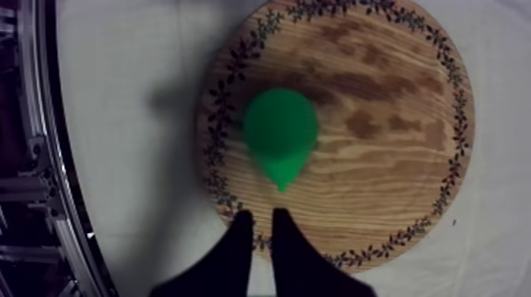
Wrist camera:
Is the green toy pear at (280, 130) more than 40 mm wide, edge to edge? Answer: yep
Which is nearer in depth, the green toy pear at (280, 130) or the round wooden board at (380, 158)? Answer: the green toy pear
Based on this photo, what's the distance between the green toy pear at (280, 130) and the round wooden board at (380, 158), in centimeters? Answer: ~12.8 cm
